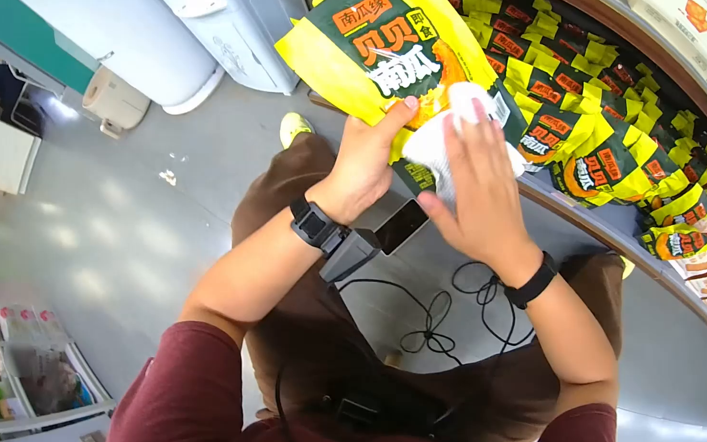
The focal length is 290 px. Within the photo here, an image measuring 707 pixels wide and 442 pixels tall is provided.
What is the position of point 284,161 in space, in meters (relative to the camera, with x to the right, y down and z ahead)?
(-0.132, -0.112, 0.543)

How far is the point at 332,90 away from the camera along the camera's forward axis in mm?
281

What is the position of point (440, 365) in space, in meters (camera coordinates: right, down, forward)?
(0.223, 0.372, 0.667)

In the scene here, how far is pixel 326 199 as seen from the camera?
11.70 inches

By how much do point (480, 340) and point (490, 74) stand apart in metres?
0.660

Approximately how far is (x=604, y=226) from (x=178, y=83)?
5.047ft

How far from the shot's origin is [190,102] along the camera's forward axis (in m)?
0.954

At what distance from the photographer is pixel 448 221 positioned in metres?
0.283

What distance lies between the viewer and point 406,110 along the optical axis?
267mm

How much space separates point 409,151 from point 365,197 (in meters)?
0.066

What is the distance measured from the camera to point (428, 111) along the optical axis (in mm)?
278

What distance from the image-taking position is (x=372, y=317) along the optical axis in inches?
29.38

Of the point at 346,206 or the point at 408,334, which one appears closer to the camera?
the point at 346,206

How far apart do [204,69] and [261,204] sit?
0.916m

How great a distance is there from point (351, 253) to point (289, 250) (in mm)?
64

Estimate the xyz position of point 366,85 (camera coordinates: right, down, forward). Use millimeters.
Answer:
(13, -135, 271)

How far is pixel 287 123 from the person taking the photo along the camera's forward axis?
0.820 metres

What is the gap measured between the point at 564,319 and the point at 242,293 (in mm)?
350

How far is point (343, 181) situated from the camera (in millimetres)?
288
